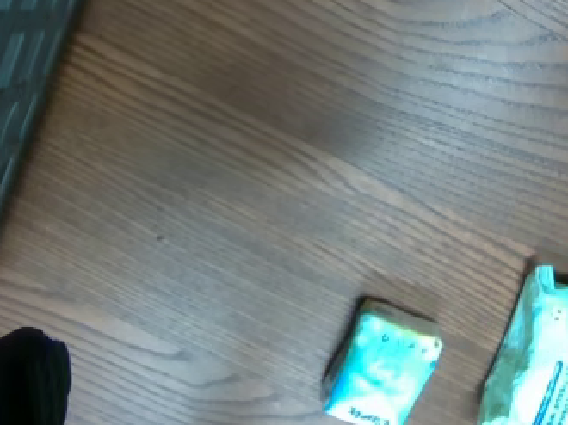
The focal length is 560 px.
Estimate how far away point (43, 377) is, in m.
0.094
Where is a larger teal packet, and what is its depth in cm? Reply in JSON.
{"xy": [555, 369], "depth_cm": 33.9}
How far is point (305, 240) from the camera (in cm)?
35.0
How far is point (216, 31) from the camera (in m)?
0.323
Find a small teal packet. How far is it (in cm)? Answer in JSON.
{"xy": [384, 367], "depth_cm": 33.8}
